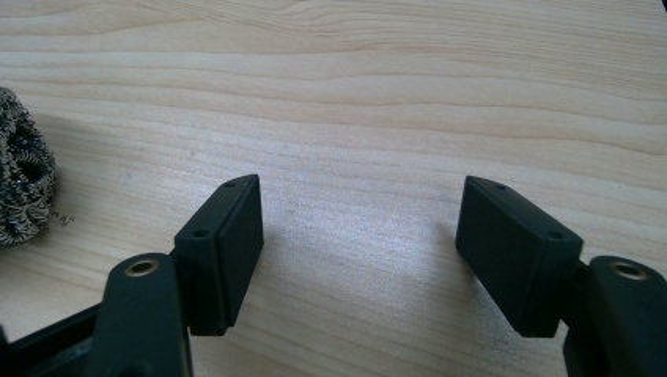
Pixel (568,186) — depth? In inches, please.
4.7 inches.
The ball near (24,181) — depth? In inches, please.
3.8 inches.
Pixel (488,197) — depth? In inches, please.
3.1 inches.
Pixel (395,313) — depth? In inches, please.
3.8 inches.
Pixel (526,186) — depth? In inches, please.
4.7 inches.
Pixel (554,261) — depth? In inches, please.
2.5 inches.
